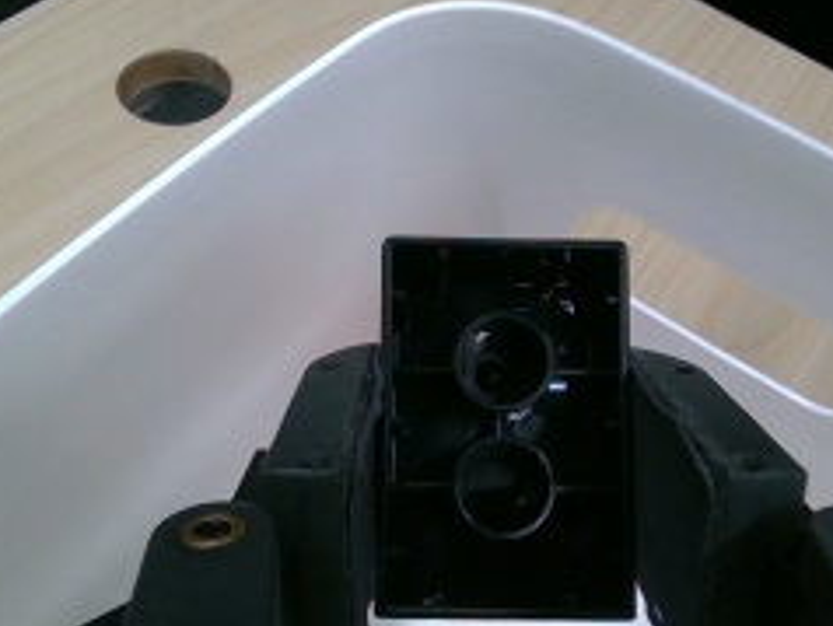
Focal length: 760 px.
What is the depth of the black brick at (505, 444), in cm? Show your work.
True span ≈ 4.4 cm
Edge pixels: (505, 243), (505, 617)
Apparent span = 617 - 243 = 374 px
Distance from the camera = focal length * true span / apparent span = 760 * 4.4 / 374 = 8.9 cm
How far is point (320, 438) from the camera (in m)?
0.07
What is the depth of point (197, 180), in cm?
12.6
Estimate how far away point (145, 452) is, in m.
0.16
